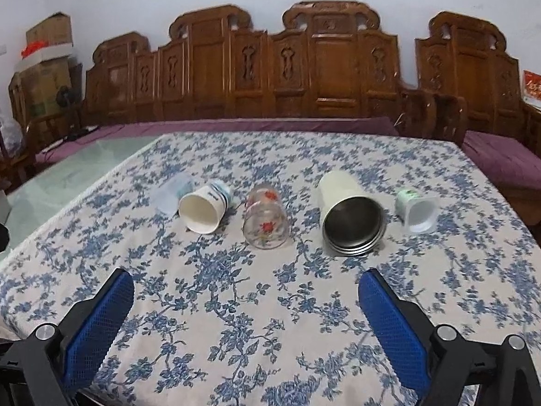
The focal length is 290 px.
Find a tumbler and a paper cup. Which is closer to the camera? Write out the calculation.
Tumbler: at (350, 213), depth ≈ 38.2 cm
Paper cup: at (204, 205), depth ≈ 43.6 cm
Depths: 38.2 < 43.6
Closer to the camera: tumbler
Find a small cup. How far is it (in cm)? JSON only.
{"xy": [415, 209], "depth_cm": 37.7}
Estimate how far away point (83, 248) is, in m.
0.44
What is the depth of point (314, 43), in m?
1.32
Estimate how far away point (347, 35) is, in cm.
125.4
